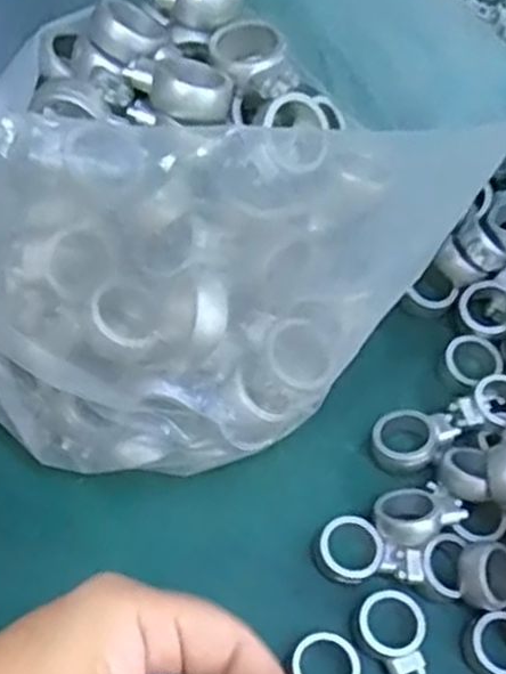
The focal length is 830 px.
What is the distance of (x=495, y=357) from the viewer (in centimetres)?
37.9

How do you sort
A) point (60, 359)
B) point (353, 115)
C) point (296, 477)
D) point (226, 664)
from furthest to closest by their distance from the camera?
point (296, 477)
point (353, 115)
point (60, 359)
point (226, 664)

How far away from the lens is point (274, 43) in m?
0.29

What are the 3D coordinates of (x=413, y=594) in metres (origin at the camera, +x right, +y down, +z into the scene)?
(0.062, 0.099, 0.313)

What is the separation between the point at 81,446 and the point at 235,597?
8.5 cm

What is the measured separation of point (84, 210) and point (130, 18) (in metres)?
0.07

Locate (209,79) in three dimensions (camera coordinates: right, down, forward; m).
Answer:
(-0.015, -0.079, 0.284)

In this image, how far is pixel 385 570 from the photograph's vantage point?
314 millimetres

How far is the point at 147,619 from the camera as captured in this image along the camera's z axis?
0.702ft

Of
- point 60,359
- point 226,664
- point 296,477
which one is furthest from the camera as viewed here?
point 296,477

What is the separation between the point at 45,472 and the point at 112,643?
0.406 feet

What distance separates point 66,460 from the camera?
11.99 inches

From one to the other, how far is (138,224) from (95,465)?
94 millimetres

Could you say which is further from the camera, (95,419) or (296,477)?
(296,477)

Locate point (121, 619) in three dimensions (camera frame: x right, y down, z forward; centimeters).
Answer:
(-3.5, 7.5, 21.0)

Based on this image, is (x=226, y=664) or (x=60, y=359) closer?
(x=226, y=664)

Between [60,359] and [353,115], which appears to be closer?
[60,359]

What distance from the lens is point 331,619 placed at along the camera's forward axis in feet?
1.01

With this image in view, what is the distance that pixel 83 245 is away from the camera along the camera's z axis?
272 millimetres

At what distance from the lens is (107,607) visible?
0.21 metres

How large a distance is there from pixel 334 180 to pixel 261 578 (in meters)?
0.15

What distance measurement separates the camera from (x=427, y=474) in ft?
1.13

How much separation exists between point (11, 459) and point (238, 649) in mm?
142
